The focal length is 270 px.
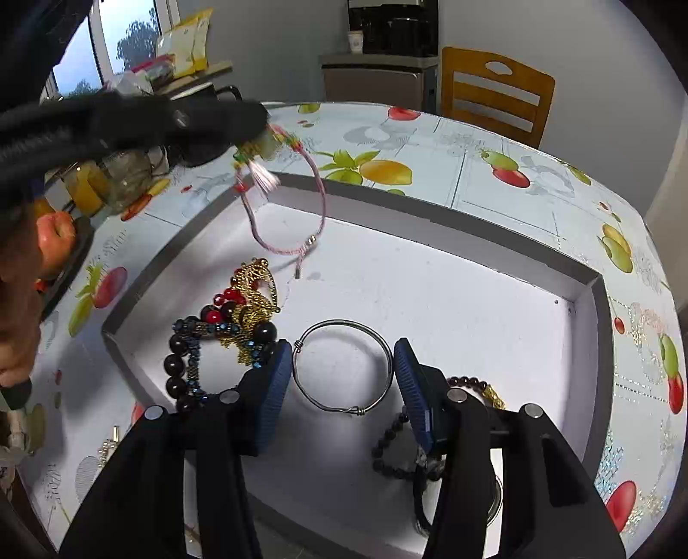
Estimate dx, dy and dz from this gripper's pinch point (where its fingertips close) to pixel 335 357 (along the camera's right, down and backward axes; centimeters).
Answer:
(-0.4, 0.5, -1.5)

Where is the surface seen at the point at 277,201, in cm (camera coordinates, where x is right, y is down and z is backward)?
(-5.7, -7.4, -23.0)

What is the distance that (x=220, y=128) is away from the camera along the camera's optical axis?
0.08 m

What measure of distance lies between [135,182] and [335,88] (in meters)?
0.84

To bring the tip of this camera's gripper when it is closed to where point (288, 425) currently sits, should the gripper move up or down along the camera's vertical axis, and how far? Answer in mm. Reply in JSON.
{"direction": "down", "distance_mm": 38}

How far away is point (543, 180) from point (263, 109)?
33.8 centimetres

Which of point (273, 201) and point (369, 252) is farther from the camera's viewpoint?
point (273, 201)

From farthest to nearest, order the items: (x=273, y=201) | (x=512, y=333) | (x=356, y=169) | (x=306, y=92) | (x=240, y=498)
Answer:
1. (x=306, y=92)
2. (x=356, y=169)
3. (x=273, y=201)
4. (x=512, y=333)
5. (x=240, y=498)

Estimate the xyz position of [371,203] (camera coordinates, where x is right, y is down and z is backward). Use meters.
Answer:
(0.022, -0.057, -0.184)

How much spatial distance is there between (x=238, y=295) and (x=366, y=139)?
0.27 metres

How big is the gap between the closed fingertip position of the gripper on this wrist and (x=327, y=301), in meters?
0.04

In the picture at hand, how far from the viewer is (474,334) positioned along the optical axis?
0.14m

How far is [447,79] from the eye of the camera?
26.63 inches

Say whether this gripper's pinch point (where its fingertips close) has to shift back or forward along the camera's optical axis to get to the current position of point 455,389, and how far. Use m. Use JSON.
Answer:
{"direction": "back", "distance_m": 0.050}

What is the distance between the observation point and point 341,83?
0.78 m

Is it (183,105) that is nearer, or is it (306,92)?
(183,105)

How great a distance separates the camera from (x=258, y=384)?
86 millimetres

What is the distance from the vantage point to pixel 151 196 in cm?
29.9

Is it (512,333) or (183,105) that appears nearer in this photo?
(183,105)

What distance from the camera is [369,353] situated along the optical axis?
0.469ft

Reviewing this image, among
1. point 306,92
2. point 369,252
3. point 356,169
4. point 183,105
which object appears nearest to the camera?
point 183,105

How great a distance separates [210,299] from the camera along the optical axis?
17.6 cm

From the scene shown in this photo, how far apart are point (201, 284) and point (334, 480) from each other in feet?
0.54

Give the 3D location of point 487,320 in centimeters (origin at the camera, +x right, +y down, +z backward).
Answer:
(9.1, 2.4, -14.5)

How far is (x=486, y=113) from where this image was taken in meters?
0.70

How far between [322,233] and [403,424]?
146mm

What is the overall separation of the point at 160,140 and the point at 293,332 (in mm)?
124
